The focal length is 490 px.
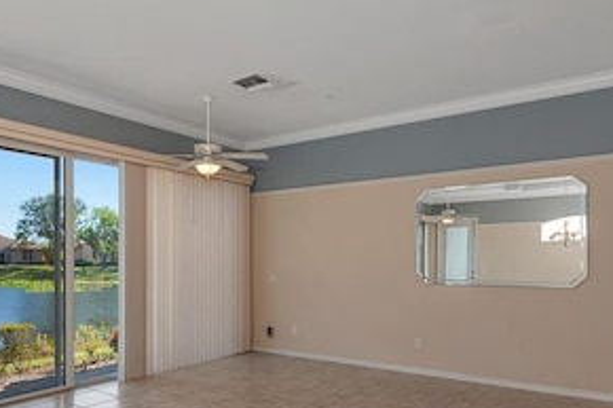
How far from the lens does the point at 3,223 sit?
420 cm

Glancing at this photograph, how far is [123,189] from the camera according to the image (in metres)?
5.27

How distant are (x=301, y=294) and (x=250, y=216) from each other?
1.40 metres

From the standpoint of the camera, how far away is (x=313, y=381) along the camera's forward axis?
5317mm

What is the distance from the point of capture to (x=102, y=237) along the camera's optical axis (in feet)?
16.7

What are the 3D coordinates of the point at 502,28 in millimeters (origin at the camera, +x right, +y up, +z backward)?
(1362, 1225, -4158)

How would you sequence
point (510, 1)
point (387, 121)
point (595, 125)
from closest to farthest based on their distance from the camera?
point (510, 1)
point (595, 125)
point (387, 121)

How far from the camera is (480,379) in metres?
5.49

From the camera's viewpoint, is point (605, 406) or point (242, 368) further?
point (242, 368)

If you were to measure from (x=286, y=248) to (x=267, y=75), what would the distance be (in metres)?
2.81

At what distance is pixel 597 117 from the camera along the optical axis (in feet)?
17.6

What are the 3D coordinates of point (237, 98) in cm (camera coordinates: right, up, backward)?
(-79, 107, -539)

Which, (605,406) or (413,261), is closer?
(605,406)

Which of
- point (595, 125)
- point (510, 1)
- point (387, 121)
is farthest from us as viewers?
point (387, 121)

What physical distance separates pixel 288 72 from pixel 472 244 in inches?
110

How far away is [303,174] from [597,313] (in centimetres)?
365

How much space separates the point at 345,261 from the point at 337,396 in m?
2.05

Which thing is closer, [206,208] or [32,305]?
[32,305]

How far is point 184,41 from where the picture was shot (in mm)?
3994

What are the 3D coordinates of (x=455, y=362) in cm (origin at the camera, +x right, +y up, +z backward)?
(161, -183, -564)

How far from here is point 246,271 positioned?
23.2ft

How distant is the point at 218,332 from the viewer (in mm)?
6438

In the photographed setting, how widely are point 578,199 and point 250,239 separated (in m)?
3.94
